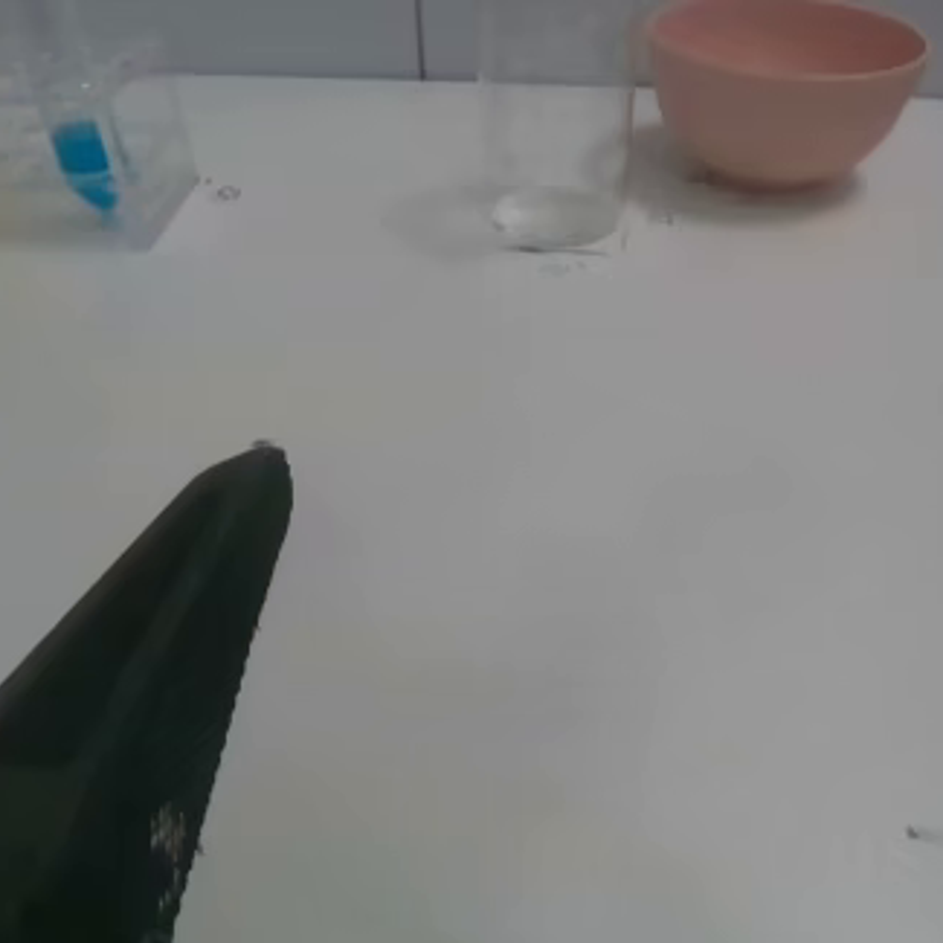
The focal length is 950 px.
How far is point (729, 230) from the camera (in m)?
0.49
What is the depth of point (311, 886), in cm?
22.7
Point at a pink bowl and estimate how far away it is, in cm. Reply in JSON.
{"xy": [750, 120], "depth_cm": 46.7}
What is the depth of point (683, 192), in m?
0.52
